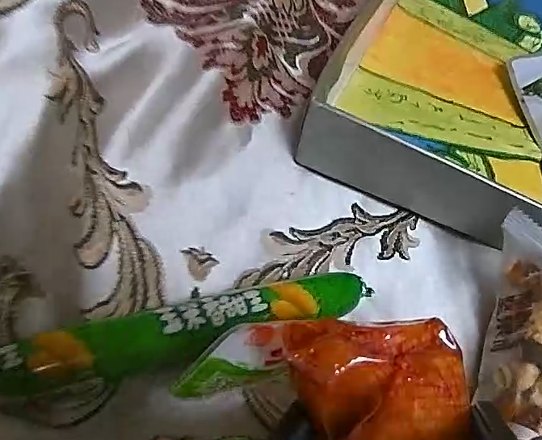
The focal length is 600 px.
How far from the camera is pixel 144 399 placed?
0.572ft

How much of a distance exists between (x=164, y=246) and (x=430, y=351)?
0.111 metres

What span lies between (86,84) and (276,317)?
0.115 meters

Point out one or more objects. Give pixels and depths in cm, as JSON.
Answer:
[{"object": "orange packet", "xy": [398, 412], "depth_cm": 12.8}]

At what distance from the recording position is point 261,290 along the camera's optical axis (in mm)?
200

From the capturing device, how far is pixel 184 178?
23.7 centimetres

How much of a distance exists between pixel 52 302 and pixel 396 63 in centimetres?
23.3

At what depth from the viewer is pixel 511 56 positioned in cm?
34.5

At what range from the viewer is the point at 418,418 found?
126 millimetres

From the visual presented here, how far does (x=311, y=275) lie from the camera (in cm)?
21.7

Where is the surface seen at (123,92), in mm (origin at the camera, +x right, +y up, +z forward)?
(-63, 53, 242)

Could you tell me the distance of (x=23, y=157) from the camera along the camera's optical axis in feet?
0.608

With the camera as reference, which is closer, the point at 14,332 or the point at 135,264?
the point at 14,332

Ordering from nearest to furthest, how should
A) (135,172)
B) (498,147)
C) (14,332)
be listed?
(14,332)
(135,172)
(498,147)

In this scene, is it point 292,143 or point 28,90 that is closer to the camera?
point 28,90

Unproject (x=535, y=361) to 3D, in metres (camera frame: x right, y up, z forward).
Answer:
(0.087, -0.047, 0.181)

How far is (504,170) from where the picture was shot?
289 mm

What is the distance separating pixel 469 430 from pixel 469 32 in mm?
320
